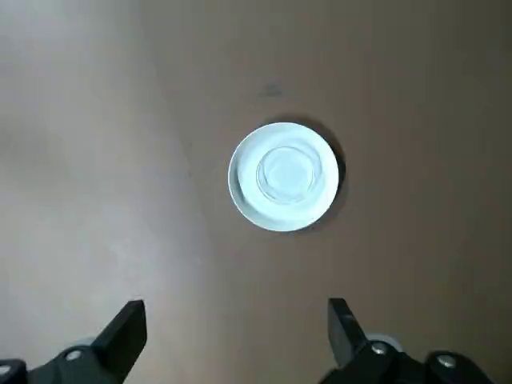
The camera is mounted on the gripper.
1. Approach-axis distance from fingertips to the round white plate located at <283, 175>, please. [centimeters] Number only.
38.9
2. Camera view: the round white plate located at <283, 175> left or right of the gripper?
right
